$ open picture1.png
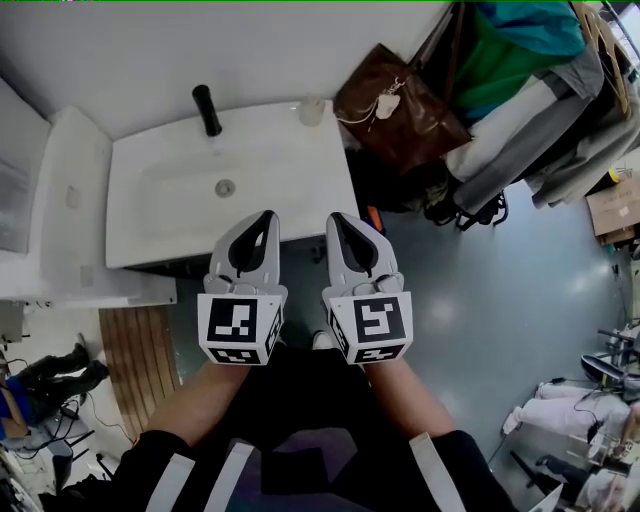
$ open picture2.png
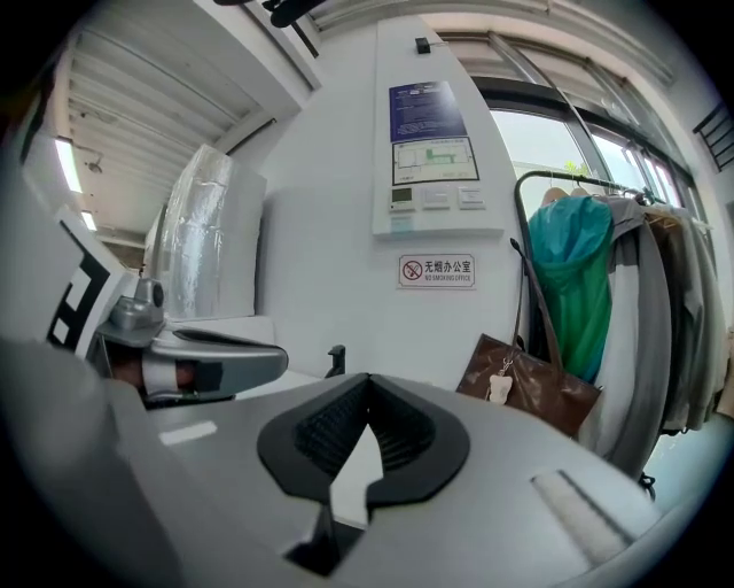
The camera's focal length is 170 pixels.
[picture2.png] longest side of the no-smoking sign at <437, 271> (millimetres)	237
